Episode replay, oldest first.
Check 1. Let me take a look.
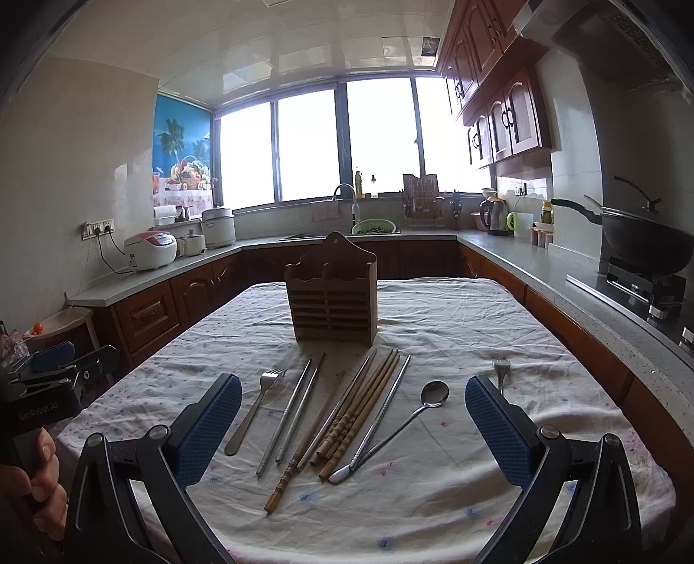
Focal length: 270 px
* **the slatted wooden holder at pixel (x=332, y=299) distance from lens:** 43.6 cm
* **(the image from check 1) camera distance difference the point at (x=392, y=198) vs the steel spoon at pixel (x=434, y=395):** 169.7 cm
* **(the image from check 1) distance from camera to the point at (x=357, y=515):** 16.4 cm
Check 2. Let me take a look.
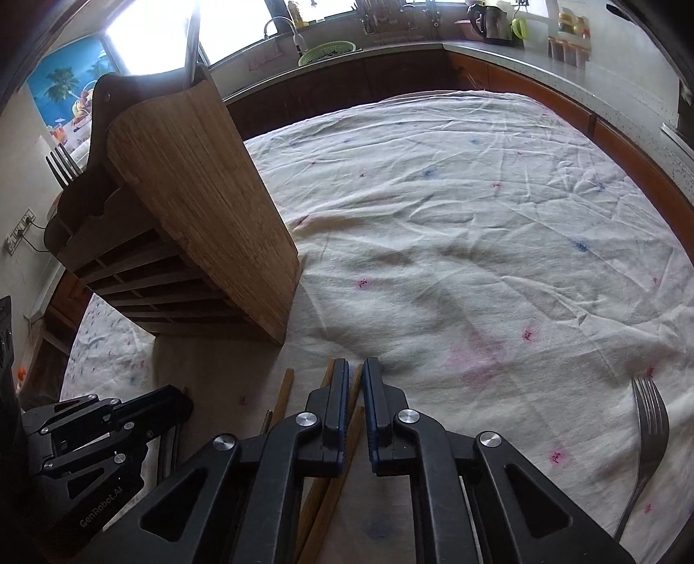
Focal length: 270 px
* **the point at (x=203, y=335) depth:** 16.2 cm
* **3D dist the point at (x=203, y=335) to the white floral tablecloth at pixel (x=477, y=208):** 20.9 cm
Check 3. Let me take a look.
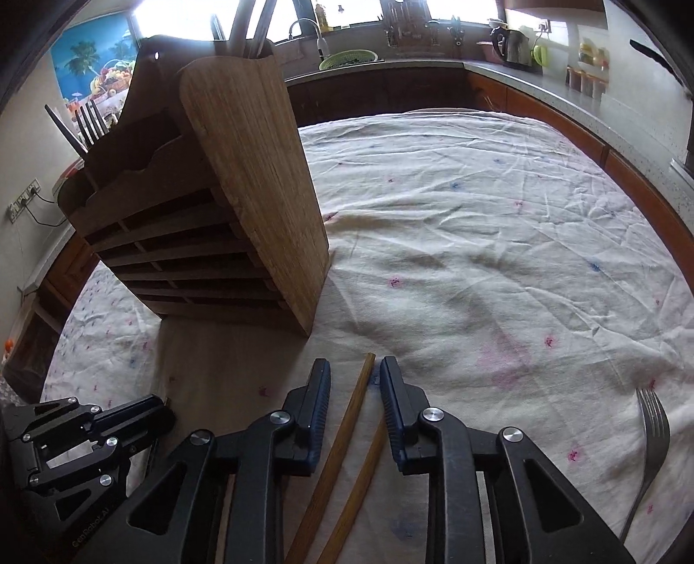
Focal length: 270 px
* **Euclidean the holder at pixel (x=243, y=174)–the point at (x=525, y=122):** 44.9 cm
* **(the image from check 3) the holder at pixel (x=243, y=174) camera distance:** 8.0 cm
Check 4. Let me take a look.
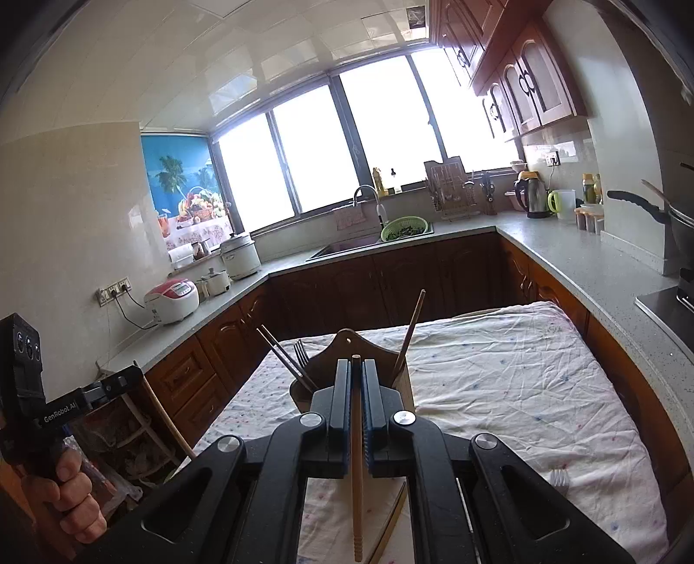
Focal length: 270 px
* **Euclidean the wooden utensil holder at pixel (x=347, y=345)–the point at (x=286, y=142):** 231.7 cm
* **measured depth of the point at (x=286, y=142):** 205.6 cm
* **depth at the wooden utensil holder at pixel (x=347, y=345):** 35.1 cm
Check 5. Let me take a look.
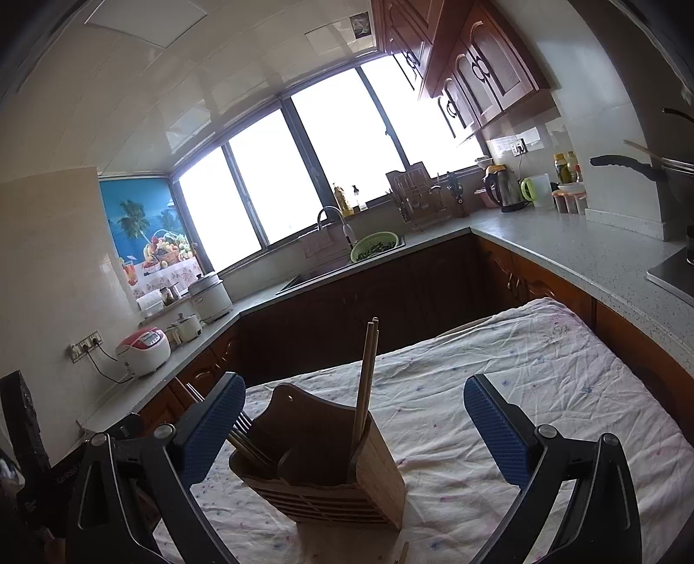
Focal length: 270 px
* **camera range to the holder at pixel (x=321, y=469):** 21.1 cm
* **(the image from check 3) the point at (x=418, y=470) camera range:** 6.3 cm
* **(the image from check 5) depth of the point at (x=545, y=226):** 73.6 cm
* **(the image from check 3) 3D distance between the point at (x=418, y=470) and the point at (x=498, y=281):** 11.9 cm
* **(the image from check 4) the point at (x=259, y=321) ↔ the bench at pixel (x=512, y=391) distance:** 146.9 cm
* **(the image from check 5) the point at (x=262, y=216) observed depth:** 213.8 cm
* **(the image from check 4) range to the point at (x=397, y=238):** 162.5 cm
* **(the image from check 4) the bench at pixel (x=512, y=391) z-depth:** 36.5 cm
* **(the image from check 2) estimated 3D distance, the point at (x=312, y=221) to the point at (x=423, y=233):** 8.5 cm
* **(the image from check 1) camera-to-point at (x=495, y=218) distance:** 145.9 cm
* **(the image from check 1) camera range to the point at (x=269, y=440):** 25.2 cm
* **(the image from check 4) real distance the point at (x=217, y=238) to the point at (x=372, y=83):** 192.4 cm
